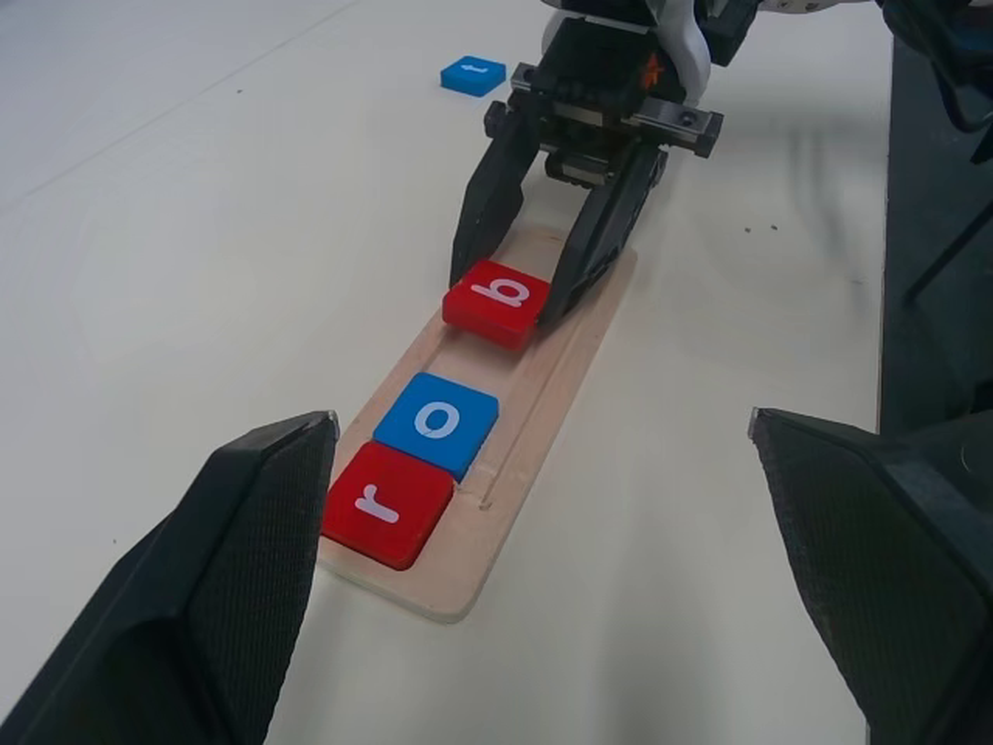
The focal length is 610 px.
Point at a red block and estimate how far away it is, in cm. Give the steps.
Pixel: (388, 500)
Opposite edges: (361, 551), (408, 457)
Span in the image = √((408 − 361)² + (551 − 457)²) = 105 px
Actual span ≈ 3.0 cm
Depth = focal length × actual span / span in the image = 610 × 3.0 / 105 = 17.4 cm
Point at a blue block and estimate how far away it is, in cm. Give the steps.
Pixel: (439, 422)
Opposite edges: (396, 400), (483, 441)
Span in the image = √((483 − 396)² + (441 − 400)²) = 96 px
Actual span ≈ 3.2 cm
Depth = focal length × actual span / span in the image = 610 × 3.2 / 96 = 20.3 cm
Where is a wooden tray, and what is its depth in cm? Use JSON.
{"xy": [536, 381], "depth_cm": 20.7}
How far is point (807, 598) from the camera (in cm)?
8.7
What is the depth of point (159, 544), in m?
0.064
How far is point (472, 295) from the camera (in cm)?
21.4
